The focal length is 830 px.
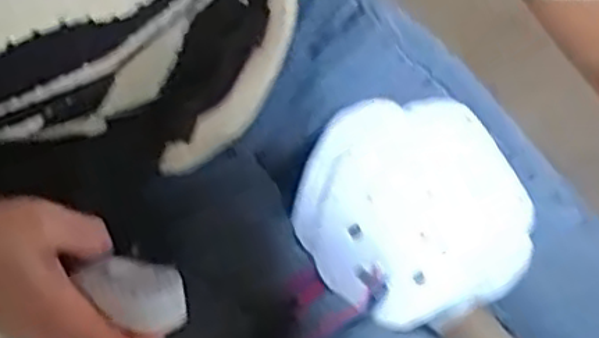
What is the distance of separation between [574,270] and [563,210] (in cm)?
4.3

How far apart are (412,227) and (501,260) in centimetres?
6.7

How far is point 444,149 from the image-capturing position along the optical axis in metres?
0.588

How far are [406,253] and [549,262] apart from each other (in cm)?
11.0

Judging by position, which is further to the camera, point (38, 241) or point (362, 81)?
point (362, 81)

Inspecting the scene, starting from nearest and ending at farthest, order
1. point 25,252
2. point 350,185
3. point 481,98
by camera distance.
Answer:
point 25,252 < point 350,185 < point 481,98

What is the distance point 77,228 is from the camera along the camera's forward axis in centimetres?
36.5

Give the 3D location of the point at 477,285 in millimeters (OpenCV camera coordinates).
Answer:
(123, 81, 582)

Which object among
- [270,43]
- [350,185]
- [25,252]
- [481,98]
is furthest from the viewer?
[481,98]

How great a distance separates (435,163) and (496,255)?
77mm

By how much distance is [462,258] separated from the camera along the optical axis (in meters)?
0.582

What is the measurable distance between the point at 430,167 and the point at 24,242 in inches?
12.48

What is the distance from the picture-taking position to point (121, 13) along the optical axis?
0.296 metres

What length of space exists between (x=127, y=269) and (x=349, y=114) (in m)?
0.252

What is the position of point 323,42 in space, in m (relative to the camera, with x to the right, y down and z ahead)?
(0.016, -0.086, 0.570)

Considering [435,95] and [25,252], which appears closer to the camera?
[25,252]

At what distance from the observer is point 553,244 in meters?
0.607

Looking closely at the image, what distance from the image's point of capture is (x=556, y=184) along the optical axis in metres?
0.619

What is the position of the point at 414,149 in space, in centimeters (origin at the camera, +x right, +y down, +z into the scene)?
(8.0, -1.3, 58.4)

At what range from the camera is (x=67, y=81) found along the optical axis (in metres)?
0.326

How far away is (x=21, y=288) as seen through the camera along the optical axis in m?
0.345

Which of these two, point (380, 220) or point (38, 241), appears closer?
point (38, 241)

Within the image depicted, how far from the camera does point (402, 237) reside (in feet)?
1.890
